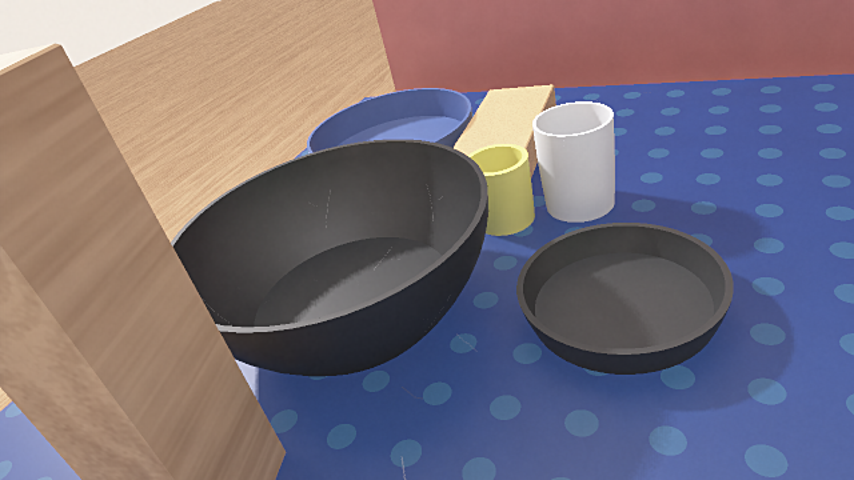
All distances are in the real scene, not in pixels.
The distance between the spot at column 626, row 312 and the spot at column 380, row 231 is 14.7 cm.
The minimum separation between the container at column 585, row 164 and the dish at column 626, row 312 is 2.8 cm.
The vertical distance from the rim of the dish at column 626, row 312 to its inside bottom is 1.4 cm.
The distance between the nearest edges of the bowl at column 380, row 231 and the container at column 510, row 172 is 1.0 cm.
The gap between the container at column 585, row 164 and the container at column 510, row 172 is 0.5 cm.
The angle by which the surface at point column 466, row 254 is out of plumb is 11°.
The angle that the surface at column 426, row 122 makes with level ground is 2°.
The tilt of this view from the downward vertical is 57°.
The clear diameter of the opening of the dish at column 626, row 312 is 8.3 cm.
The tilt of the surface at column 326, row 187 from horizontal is 68°.
